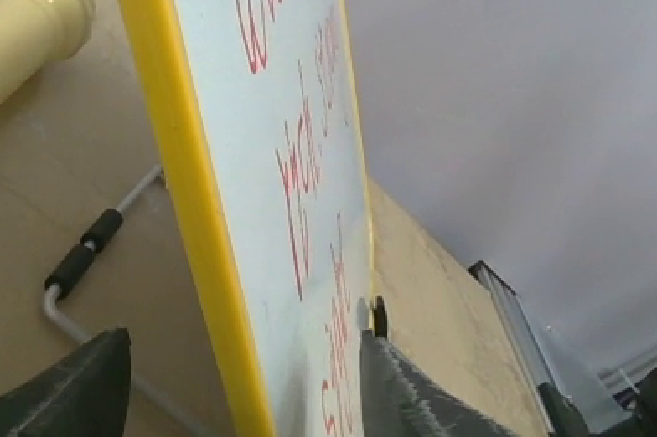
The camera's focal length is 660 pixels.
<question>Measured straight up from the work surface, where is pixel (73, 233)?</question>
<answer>around 0.0 centimeters</answer>
